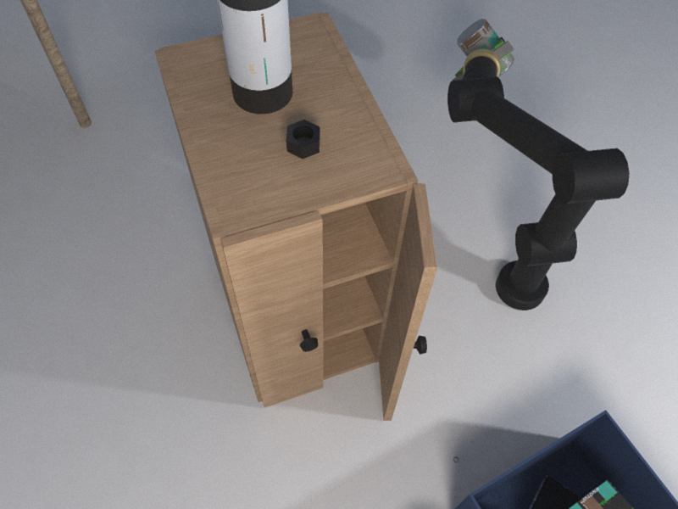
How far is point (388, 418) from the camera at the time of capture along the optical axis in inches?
44.50

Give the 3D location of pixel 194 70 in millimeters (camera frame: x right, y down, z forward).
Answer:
(-187, -237, 821)

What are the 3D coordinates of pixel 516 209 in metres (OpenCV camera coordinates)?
(0.389, -0.099, 1.394)

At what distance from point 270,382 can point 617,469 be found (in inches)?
22.75

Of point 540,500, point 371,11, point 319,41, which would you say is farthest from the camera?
point 371,11

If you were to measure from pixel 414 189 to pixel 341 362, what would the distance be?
54.1 centimetres

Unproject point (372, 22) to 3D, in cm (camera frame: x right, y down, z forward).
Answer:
(9.0, -62.2, 170.5)

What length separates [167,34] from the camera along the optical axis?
1665 millimetres

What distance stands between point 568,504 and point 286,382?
0.507 meters

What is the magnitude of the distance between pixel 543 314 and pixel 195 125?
0.807m

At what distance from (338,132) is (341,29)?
1.022 meters

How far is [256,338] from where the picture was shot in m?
0.898

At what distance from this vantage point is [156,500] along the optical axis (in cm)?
106.6

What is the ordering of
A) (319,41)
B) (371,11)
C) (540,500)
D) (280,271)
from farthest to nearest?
1. (371,11)
2. (540,500)
3. (319,41)
4. (280,271)

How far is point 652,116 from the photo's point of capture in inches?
60.84

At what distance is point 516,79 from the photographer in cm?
160.3

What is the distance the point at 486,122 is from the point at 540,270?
0.946 ft

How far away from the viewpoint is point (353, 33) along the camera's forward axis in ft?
5.514

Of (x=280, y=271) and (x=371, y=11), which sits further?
(x=371, y=11)

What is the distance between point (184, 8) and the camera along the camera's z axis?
1.719m

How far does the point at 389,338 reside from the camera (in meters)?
1.016

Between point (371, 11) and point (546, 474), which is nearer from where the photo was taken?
point (546, 474)
